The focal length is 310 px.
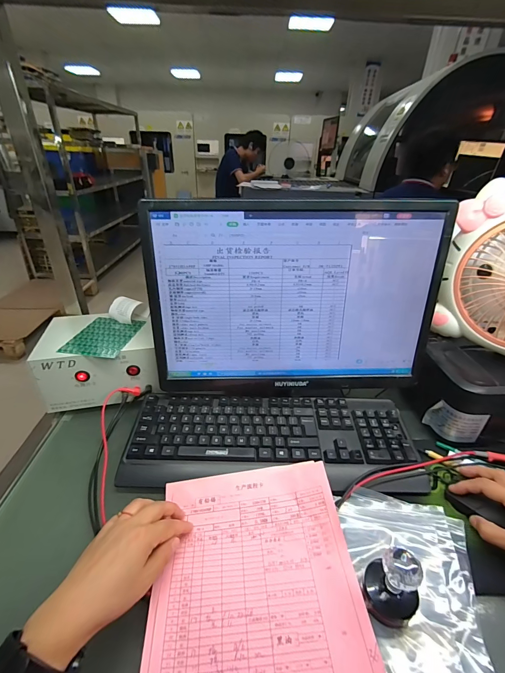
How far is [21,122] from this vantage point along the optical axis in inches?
17.81

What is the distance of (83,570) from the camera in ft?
0.93

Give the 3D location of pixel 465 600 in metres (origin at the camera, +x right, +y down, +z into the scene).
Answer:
(0.227, 0.282, 0.329)

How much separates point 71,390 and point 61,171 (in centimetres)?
234.6

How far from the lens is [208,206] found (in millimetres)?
418

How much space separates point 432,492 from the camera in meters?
0.44

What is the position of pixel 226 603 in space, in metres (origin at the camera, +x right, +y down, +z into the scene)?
(-0.027, 0.275, 0.318)

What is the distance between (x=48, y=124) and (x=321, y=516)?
2.78 metres

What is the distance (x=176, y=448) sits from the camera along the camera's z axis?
45.4 centimetres

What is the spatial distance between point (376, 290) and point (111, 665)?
535mm

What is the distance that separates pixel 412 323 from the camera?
1.618ft

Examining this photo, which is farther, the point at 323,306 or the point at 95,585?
the point at 323,306

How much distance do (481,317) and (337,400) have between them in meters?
0.34

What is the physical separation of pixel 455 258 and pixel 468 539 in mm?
401

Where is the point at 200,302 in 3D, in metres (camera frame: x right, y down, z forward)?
(-0.078, -0.052, 0.470)

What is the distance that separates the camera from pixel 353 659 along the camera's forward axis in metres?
0.28

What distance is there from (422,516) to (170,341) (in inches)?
16.59

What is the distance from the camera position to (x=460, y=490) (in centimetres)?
40.5

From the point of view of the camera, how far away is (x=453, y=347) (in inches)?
20.75

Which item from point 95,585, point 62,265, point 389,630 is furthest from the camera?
point 62,265

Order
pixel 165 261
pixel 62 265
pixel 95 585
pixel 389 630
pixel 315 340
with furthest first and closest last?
pixel 62 265 → pixel 315 340 → pixel 165 261 → pixel 389 630 → pixel 95 585

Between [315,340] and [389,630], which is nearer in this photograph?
[389,630]
